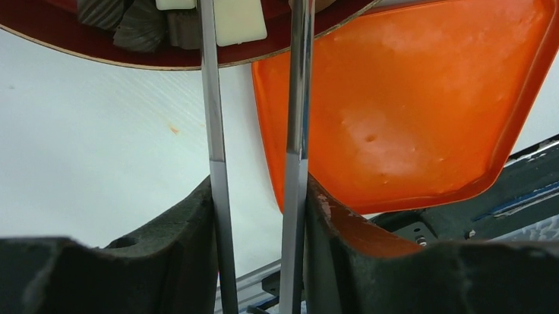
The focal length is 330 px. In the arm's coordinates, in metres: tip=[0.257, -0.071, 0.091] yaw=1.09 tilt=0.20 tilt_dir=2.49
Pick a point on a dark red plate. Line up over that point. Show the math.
Dark red plate: at (33, 12)
Going straight down, the gripper lands at: (256, 84)
Offset right in the picture ≈ -0.111 m
Offset up in the picture ≈ 0.054 m
Picture right, in the arm's axes = (cos(yaw), sin(yaw)) = (cos(1.09), sin(1.09)) = (0.462, 0.887)
Picture up, in the arm's axes = (-sin(yaw), cos(yaw)) = (-0.887, 0.462)
Move = offset right × picture right + offset up × picture up = -0.111 × (0.462, 0.887) + 0.054 × (-0.887, 0.462) = (-0.099, -0.074) m
New position = tip + move = (0.257, -0.071) + (-0.099, -0.074) = (0.158, -0.145) m
Length of the move = √((-0.099)² + (-0.074)²) = 0.124 m
Lined up to begin with (within 0.02 m)? 0.124 ≥ 0.02, so no
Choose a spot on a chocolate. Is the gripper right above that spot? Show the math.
Chocolate: at (142, 29)
Going straight down, the gripper lands at: (256, 84)
Offset right in the picture ≈ -0.055 m
Offset up in the picture ≈ 0.049 m
Picture right, in the arm's axes = (cos(yaw), sin(yaw)) = (cos(1.09), sin(1.09)) = (0.462, 0.887)
Picture up, in the arm's axes = (-sin(yaw), cos(yaw)) = (-0.887, 0.462)
Move = offset right × picture right + offset up × picture up = -0.055 × (0.462, 0.887) + 0.049 × (-0.887, 0.462) = (-0.069, -0.026) m
New position = tip + move = (0.257, -0.071) + (-0.069, -0.026) = (0.188, -0.097) m
Length of the move = √((-0.069)² + (-0.026)²) = 0.074 m
Lined up (within 0.02 m)? 0.074 ≥ 0.02, so no
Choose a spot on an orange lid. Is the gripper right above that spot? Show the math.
Orange lid: at (431, 70)
Going straight down, the gripper lands at: (256, 84)
Offset right in the picture ≈ 0.113 m
Offset up in the picture ≈ 0.007 m
Picture right, in the arm's axes = (cos(yaw), sin(yaw)) = (cos(1.09), sin(1.09)) = (0.462, 0.887)
Picture up, in the arm's axes = (-sin(yaw), cos(yaw)) = (-0.887, 0.462)
Move = offset right × picture right + offset up × picture up = 0.113 × (0.462, 0.887) + 0.007 × (-0.887, 0.462) = (0.046, 0.103) m
New position = tip + move = (0.257, -0.071) + (0.046, 0.103) = (0.303, 0.032) m
Length of the move = √(0.046² + 0.103²) = 0.113 m
Lined up (within 0.02 m)? 0.113 ≥ 0.02, so no
